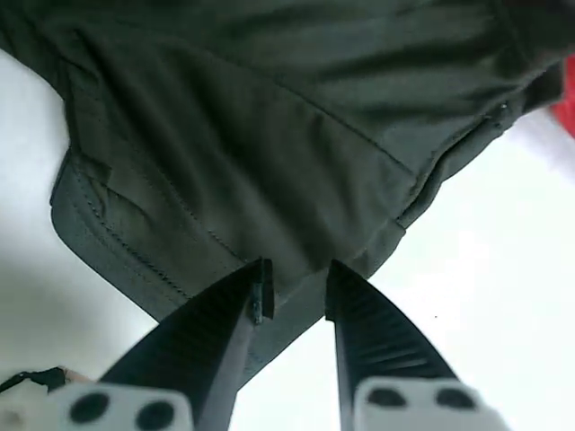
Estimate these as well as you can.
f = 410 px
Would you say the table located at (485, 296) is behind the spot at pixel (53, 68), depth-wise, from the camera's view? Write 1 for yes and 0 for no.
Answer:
1
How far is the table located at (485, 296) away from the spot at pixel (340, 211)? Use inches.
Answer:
3.5 in
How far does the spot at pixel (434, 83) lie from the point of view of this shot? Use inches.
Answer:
5.7 in
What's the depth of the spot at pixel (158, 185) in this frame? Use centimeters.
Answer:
15.4 cm
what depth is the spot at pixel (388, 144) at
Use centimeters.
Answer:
15.0 cm
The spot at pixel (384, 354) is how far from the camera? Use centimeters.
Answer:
9.0 cm
